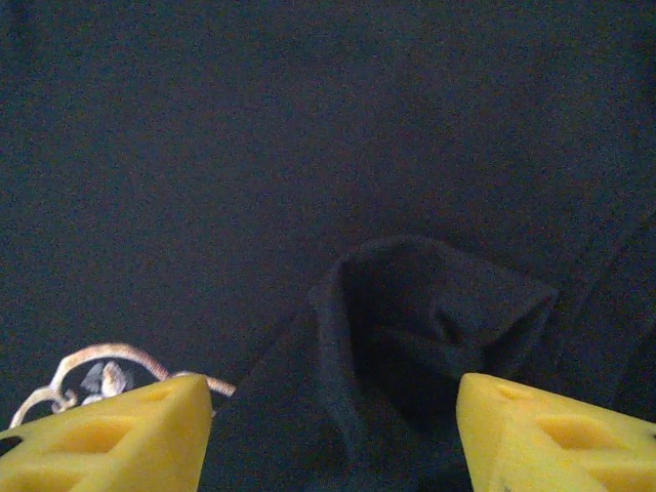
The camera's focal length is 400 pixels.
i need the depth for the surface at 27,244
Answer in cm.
16.0 cm
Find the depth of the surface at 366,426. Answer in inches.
5.0 in
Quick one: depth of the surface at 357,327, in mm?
130 mm
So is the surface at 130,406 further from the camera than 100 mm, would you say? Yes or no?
No
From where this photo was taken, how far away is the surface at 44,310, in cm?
16.0 cm
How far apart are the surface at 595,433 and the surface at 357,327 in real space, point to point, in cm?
7.2 cm
